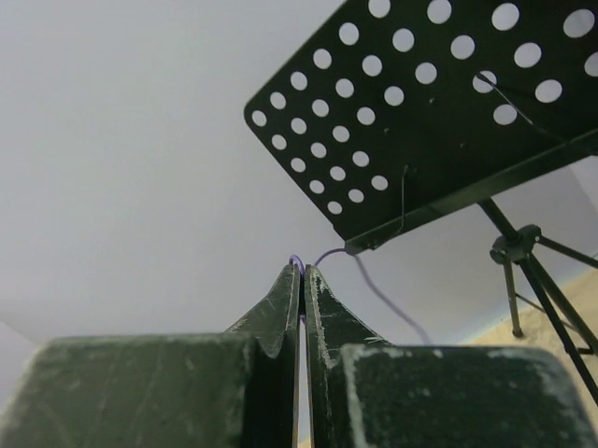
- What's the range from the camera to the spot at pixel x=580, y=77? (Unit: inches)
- about 13.5 inches
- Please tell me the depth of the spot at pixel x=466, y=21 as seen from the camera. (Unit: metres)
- about 0.356 metres
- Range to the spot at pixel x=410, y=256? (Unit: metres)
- about 0.791 metres
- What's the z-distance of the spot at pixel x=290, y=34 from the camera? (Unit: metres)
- about 0.637 metres
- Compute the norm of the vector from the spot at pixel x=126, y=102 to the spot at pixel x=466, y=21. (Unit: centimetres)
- about 60.5 centimetres
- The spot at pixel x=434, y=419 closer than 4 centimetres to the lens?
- yes
